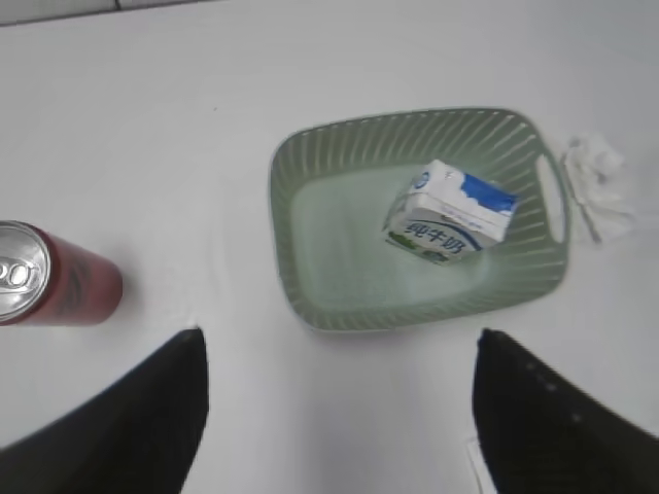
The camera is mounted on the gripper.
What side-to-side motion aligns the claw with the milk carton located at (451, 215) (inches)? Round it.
Right by 3 in.
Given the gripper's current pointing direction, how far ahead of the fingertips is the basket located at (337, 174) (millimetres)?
347 mm.
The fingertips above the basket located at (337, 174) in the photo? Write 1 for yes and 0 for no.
0.
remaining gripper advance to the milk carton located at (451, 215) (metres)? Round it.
0.23 m.
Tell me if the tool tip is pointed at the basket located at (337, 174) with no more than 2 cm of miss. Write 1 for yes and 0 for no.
0
